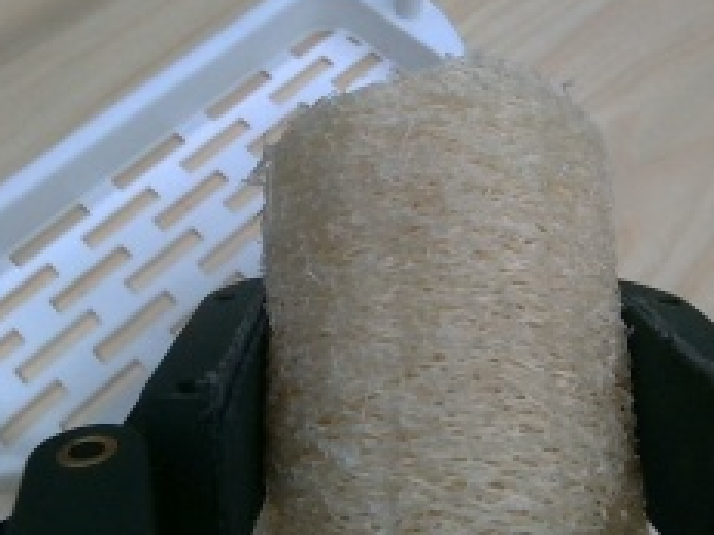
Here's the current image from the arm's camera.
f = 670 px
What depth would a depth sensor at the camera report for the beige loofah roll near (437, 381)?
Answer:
0.060 metres.
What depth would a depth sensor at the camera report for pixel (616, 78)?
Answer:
0.193 metres.
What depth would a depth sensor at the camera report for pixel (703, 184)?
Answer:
0.176 metres.
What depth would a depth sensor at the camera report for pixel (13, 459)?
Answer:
0.135 metres.
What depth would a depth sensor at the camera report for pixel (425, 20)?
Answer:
0.182 metres.
